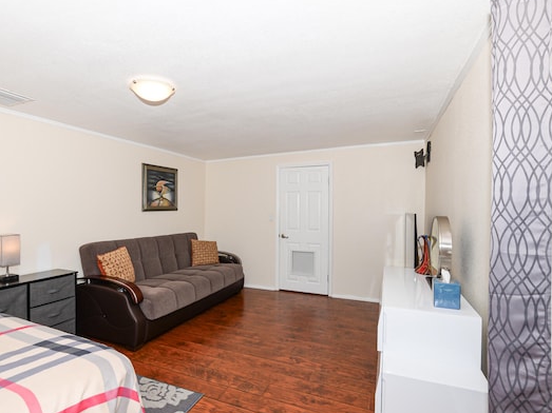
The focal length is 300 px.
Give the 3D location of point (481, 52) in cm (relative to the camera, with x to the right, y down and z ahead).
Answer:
(116, -87, 184)

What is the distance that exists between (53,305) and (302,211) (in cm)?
355

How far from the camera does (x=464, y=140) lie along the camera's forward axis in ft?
7.05

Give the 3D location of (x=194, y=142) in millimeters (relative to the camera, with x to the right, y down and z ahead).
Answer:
(-1159, -897, 4207)

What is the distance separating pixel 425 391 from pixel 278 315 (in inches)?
102

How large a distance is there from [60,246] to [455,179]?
389 centimetres

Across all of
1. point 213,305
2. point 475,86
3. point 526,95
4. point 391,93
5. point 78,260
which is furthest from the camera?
point 213,305

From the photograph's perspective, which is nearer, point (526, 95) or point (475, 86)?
point (526, 95)

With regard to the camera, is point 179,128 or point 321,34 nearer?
point 321,34

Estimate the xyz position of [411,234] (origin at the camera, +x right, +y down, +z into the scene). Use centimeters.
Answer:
(155, 33, 364)

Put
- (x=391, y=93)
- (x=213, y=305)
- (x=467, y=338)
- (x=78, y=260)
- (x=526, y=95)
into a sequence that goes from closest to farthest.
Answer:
(x=526, y=95), (x=467, y=338), (x=391, y=93), (x=78, y=260), (x=213, y=305)

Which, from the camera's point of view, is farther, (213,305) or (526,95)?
(213,305)

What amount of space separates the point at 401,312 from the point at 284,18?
5.41ft

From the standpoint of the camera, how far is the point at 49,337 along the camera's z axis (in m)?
1.36

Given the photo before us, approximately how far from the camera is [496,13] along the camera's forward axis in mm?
1339

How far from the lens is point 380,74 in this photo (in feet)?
7.25

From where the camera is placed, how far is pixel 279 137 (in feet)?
13.3

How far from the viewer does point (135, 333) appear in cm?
276

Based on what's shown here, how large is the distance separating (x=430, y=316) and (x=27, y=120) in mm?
3843

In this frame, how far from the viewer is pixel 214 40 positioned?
1.71 meters

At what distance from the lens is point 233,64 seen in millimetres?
1990

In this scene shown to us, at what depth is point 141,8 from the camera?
142 cm

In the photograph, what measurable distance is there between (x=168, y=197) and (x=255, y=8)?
3751 millimetres
